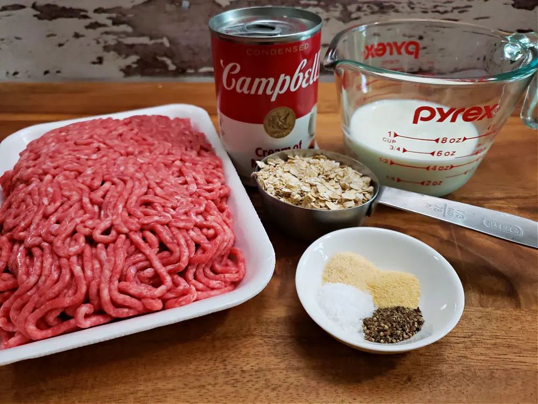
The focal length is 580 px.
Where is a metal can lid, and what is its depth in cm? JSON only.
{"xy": [265, 24], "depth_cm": 34.6}
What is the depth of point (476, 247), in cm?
34.1
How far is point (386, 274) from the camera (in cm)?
30.8
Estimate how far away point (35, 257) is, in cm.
28.5
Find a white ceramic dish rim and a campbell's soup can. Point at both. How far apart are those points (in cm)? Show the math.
White ceramic dish rim: at (365, 343), depth ≈ 26.8 cm
Campbell's soup can: at (266, 81), depth ≈ 33.4 cm
Difference in the image plane ≈ 14.3 cm
Depth difference = 33.4 - 26.8 = 6.6 cm
Total distance = √(difference in the image plane² + depth difference²) = √(14.3² + 6.6²) = 15.7 cm
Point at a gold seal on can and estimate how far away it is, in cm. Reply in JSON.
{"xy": [279, 122], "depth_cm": 35.2}
